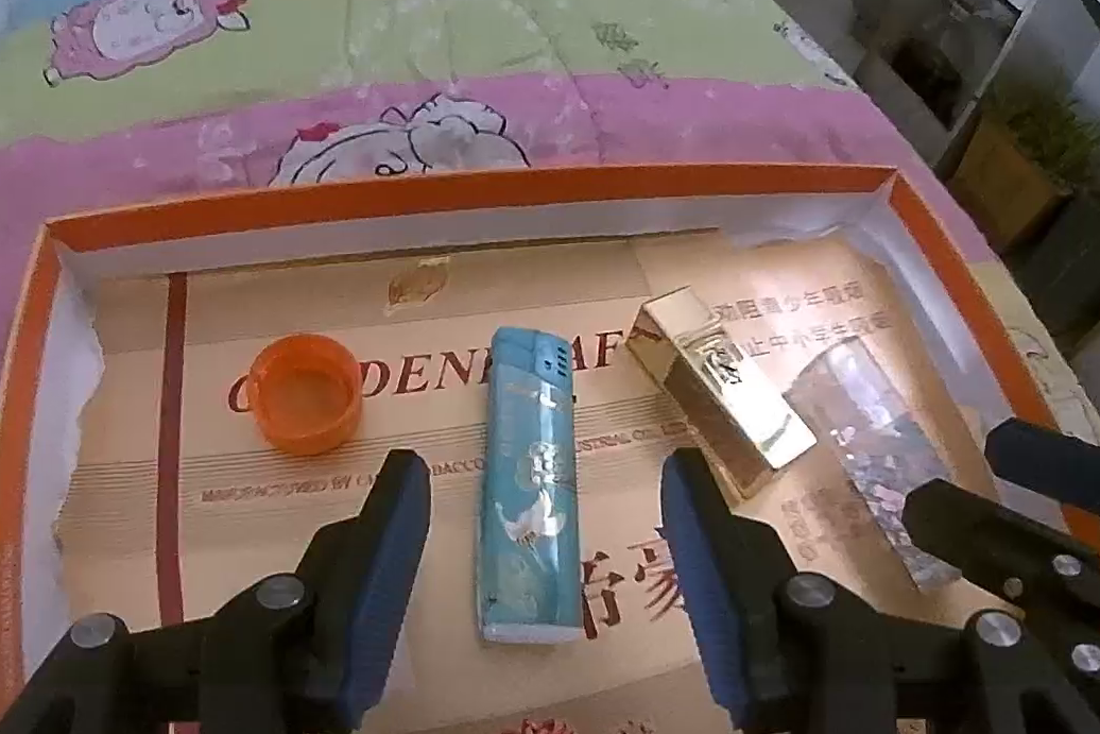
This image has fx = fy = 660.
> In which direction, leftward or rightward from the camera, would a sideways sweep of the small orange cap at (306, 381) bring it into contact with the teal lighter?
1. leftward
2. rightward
2
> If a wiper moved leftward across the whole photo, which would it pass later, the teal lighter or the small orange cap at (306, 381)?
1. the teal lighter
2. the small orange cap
2
